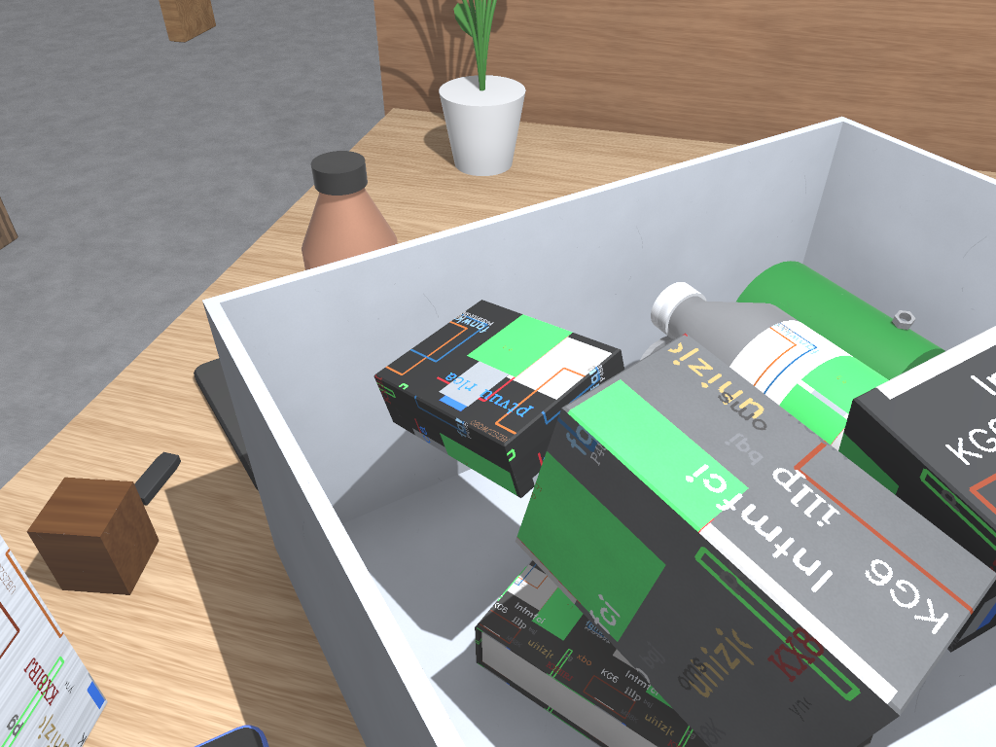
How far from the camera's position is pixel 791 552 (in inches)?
8.33

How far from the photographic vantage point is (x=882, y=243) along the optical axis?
0.490 m

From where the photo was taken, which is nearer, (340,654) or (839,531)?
(839,531)

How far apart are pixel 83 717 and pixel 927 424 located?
0.370 meters

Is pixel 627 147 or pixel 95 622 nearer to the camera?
pixel 95 622

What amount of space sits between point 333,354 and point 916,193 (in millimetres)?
350

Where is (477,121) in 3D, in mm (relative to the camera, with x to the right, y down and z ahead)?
(-20, -247, 764)

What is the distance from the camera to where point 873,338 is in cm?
43.9

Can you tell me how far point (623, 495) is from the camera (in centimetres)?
23.0

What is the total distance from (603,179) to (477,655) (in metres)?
0.555

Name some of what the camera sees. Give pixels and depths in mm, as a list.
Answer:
- box [494,389]: 312 mm
- plug [157,476]: 478 mm

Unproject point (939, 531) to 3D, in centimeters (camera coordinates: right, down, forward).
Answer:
(12.8, 4.6, 22.6)

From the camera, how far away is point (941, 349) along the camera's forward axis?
0.434 metres

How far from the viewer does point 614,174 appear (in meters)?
0.814

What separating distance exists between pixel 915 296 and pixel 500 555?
11.84 inches

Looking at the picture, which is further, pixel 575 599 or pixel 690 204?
pixel 690 204

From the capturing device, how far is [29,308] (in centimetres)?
170.7

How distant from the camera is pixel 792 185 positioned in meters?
0.495
